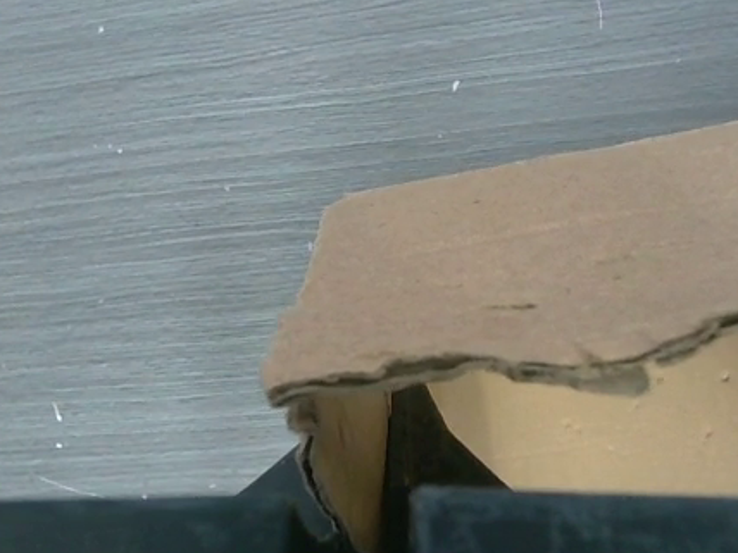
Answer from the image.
<question>Guess how far the spot at pixel (x=143, y=364) is from the lens. Measure in meters. Round it.</question>
<answer>0.36 meters</answer>
<question>I want to know how far the spot at pixel (x=623, y=19) is from the camera. Measure in meters. Round it.</question>
<answer>0.35 meters</answer>
<question>Which is at a greater distance from the camera, the spot at pixel (x=406, y=483) or the spot at pixel (x=138, y=343)?</question>
<answer>the spot at pixel (x=138, y=343)</answer>
<question>In this picture, how far from the camera is the spot at pixel (x=680, y=21), in meters? Round it.</question>
<answer>0.34 meters</answer>
<question>how far the spot at pixel (x=388, y=78) from the spot at pixel (x=287, y=304)
Measure in meters. Round it.</question>
<answer>0.13 meters</answer>
<question>How far does the spot at pixel (x=388, y=78) lie from the point of view of this shot, in meters? Round it.</question>
<answer>0.36 meters</answer>
